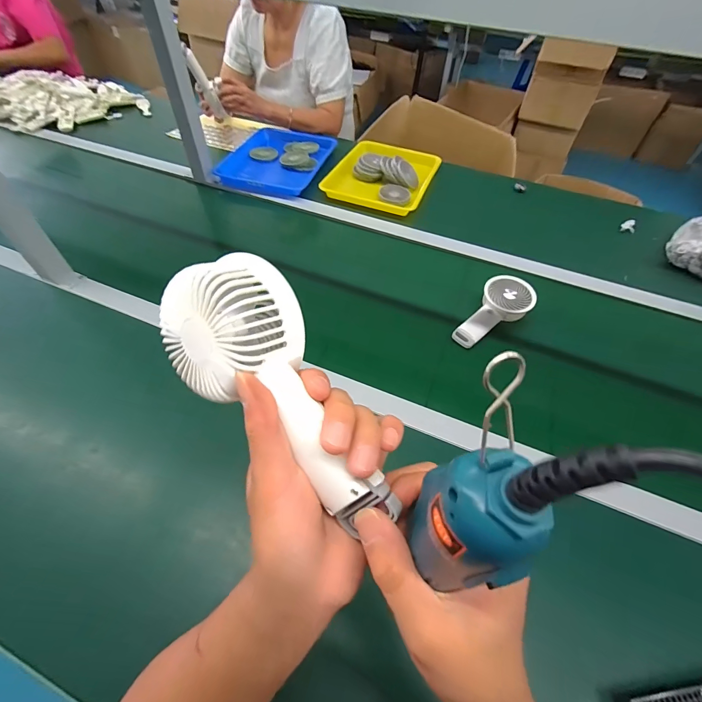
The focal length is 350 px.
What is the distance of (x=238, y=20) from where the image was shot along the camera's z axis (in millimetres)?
1102

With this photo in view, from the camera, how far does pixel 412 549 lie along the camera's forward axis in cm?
17.2

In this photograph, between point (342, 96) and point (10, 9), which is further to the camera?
point (10, 9)

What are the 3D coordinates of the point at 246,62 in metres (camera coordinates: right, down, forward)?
(-0.352, -0.973, 1.177)

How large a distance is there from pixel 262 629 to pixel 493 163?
4.826ft

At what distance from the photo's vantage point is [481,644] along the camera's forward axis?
0.16m

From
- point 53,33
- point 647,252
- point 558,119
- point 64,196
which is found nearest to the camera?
point 647,252

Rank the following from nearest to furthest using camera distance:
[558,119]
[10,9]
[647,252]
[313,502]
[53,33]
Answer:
1. [313,502]
2. [647,252]
3. [10,9]
4. [53,33]
5. [558,119]

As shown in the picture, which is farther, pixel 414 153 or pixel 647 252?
pixel 414 153

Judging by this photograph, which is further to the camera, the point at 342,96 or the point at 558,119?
the point at 558,119

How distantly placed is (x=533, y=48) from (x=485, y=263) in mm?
2243

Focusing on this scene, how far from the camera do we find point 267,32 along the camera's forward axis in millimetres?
1085

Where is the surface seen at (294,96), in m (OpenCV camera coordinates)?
(-0.187, -0.839, 1.148)

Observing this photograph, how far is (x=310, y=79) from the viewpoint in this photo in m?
1.08

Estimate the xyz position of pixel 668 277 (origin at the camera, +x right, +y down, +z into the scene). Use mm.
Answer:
(685, -159, 752)

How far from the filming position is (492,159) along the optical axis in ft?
4.14

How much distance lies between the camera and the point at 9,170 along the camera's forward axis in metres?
0.89

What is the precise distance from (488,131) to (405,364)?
1.11 meters

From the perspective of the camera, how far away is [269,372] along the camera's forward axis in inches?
7.55

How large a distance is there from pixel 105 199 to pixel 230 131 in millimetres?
450

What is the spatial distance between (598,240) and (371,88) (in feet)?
7.29

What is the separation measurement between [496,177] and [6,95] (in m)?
1.54

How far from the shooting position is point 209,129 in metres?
1.08
